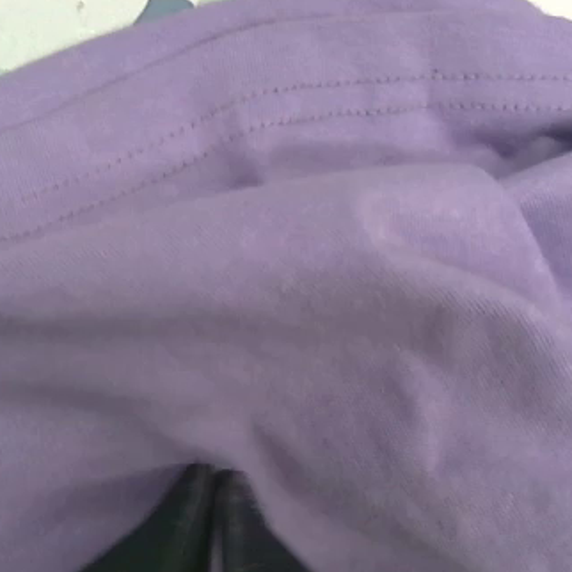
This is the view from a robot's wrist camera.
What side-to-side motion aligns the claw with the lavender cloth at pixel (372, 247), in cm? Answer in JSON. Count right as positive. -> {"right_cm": 2.8}
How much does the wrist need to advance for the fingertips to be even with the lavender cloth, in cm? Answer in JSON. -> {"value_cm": 1.1}
